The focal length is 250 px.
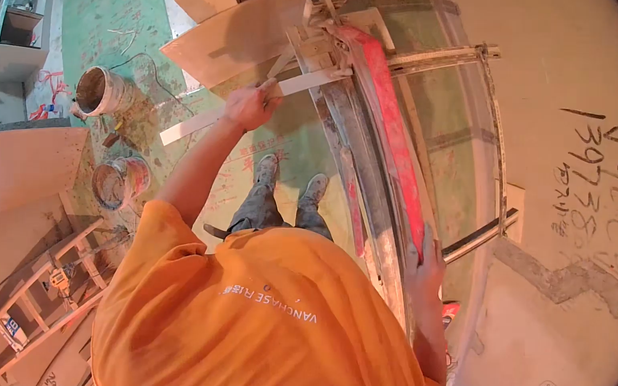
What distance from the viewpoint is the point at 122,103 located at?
3.641 ft

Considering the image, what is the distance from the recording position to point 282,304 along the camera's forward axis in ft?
0.806

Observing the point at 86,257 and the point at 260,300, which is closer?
the point at 260,300

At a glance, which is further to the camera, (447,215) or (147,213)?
(447,215)

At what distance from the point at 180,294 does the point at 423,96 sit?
171.8 cm

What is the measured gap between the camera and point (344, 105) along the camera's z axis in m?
0.586

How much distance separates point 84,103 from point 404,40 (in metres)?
2.085

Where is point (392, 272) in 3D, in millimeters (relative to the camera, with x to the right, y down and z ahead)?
(266, 247, 713)

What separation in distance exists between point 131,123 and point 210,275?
5.055 ft

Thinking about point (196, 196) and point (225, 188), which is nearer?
point (196, 196)

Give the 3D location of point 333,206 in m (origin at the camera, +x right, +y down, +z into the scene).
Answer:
(0.156, 0.085, 1.531)

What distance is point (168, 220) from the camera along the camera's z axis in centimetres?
32.5

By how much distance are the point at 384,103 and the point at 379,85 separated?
3.3cm

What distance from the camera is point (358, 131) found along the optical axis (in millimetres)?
603

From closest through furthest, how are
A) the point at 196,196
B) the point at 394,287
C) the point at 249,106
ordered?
the point at 196,196, the point at 249,106, the point at 394,287

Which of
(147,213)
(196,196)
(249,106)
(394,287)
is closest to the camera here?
(147,213)

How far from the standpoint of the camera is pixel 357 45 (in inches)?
14.44

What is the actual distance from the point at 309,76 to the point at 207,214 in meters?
1.213

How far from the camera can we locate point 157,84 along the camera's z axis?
122.6cm

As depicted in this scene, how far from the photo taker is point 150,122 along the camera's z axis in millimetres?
1263

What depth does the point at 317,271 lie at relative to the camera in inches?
13.47

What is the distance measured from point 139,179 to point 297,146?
0.994m

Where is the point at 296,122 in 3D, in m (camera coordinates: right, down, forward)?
(-0.072, -0.419, 1.423)
